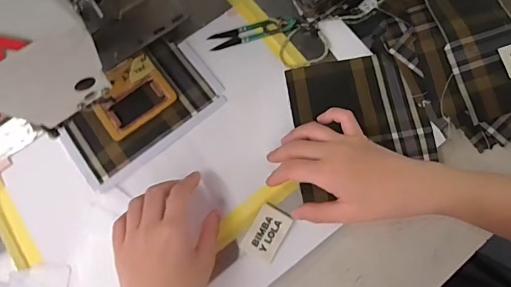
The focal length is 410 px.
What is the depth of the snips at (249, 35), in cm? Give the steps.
Endpoints: (209, 40), (300, 20)
Real size ≈ 11.0 cm
Size in the image = √((300 − 209)² + (40 − 20)²) = 93 px
Distance from the camera = focal length × real size / size in the image = 410 × 11.0 / 93 = 48.5 cm
